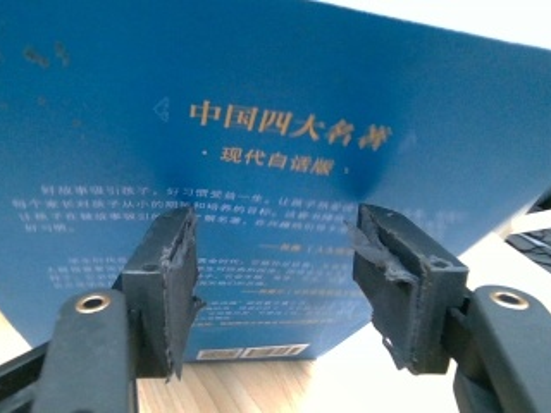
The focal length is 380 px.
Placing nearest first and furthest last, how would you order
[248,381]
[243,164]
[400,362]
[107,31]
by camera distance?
1. [107,31]
2. [400,362]
3. [243,164]
4. [248,381]

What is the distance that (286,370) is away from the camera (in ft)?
0.838

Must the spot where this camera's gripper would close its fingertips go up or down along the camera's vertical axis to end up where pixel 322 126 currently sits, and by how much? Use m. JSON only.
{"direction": "up", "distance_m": 0.028}

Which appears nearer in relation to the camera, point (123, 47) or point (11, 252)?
point (123, 47)

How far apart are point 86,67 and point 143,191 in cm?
3.4

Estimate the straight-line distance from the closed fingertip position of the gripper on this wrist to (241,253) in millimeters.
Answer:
27

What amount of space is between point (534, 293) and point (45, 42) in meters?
0.452

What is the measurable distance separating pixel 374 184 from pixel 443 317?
44mm

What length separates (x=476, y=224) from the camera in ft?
0.484

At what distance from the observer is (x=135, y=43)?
63 mm

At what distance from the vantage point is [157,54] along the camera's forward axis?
6.5 centimetres

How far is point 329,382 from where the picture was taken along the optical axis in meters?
0.256

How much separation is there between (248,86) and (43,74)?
0.123 ft

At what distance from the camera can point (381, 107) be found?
98 mm

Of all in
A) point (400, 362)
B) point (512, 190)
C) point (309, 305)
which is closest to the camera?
point (400, 362)

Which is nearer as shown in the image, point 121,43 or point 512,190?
point 121,43

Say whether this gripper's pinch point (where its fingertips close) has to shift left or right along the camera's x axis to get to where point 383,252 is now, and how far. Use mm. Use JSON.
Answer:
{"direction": "right", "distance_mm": 25}

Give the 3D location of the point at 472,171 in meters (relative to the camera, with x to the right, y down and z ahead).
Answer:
(0.062, -0.011, 0.123)

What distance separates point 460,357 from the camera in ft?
0.230

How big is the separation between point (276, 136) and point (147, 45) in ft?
0.147

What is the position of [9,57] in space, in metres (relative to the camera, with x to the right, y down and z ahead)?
(-0.046, -0.026, 0.060)

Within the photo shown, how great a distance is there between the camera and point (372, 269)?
0.090 metres

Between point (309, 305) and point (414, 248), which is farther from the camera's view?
point (309, 305)

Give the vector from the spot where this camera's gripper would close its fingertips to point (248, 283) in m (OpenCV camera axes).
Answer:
(-0.011, 0.027, 0.051)

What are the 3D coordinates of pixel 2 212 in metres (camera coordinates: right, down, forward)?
(-0.068, 0.002, 0.088)

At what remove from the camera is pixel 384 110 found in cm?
9.9

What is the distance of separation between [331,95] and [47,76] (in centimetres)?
5.7
